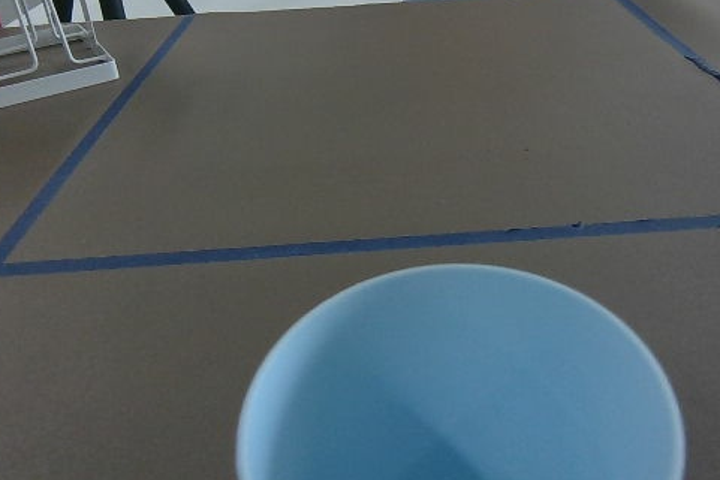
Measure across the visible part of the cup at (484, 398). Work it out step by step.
Physical size: about 9.6 cm
Edge pixels: (246, 398), (675, 398)
Size in pixels = 675 - 246 = 429 px
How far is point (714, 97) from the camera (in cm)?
43.7
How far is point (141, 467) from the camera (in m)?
0.216
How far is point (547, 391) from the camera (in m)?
0.179
